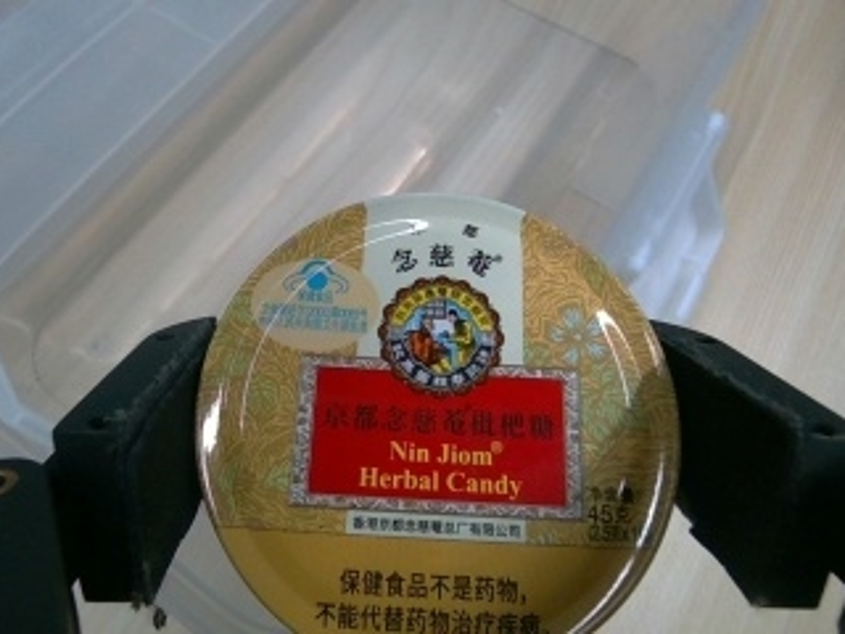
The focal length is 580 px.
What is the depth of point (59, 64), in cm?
30.1
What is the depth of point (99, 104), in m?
0.29
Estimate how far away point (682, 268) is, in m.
0.20
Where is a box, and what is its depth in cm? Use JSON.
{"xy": [80, 151], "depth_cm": 28.1}
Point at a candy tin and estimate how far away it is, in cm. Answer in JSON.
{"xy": [439, 410], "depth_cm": 7.7}
